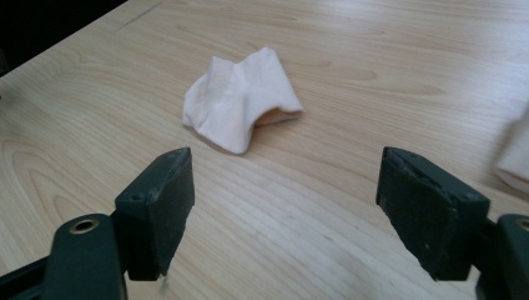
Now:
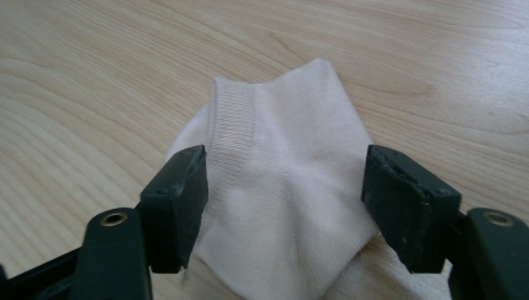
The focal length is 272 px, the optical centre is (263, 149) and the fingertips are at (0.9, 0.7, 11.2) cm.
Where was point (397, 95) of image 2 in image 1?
[311, 67]
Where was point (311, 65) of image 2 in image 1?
[262, 51]
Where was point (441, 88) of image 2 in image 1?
[335, 62]
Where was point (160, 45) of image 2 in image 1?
[183, 51]
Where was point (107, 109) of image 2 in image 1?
[152, 82]
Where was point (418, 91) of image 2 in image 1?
[322, 64]
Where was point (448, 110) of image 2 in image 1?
[337, 72]
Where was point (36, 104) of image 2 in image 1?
[109, 83]
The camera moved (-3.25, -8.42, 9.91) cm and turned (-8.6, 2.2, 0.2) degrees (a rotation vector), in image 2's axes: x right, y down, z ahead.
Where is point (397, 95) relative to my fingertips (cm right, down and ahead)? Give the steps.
Match in image 1: (311, 67)
Lens distortion: small
With the camera's turn undone = (311, 67) rotated by (8.6, -2.2, -0.2) degrees = (302, 21)
Parallax in x = 302 - 397 = -95 px
Pixels from centre = 302 - 263 = 39 px
Depth = (focal length · move right - pixels from centre · move ahead) / parallax = (272 · (-3.25) - 39 · 9.91) / (-95) = (-884 - 386.49) / (-95) = -1270.49 / (-95) = 13.4 cm
Right of the camera = (x - centre x) · depth / focal length = (397 - 263) · 13.4 / 272 = 6.6 cm
Down from the camera = (y - centre y) · depth / focal length = (95 - 149) · 13.4 / 272 = -2.7 cm
From the fingertips = (right, down, depth) - fingertips = (6.6, -2.7, 13.4) - (0.9, 0.7, 11.2) = (5.7, -3.4, 2.2) cm
Would closing now pinch that exact spot? no
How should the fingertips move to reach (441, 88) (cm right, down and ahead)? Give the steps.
Match in image 1: (335, 62)
Lens distortion: small
With the camera's turn undone = (335, 62) rotated by (8.6, -2.2, -0.2) degrees = (328, 15)
Parallax in x = 328 - 441 = -113 px
Pixels from centre = 328 - 263 = 65 px
Depth = (focal length · move right - pixels from centre · move ahead) / parallax = (272 · (-3.25) - 65 · 9.91) / (-113) = (-884 - 644.15) / (-113) = -1528.15 / (-113) = 13.5 cm
Right of the camera = (x - centre x) · depth / focal length = (441 - 263) · 13.5 / 272 = 8.8 cm
Down from the camera = (y - centre y) · depth / focal length = (88 - 149) · 13.5 / 272 = -3.0 cm
From the fingertips = (right, down, depth) - fingertips = (8.8, -3.0, 13.5) - (0.9, 0.7, 11.2) = (7.9, -3.7, 2.3) cm
Would closing now pinch that exact spot? no
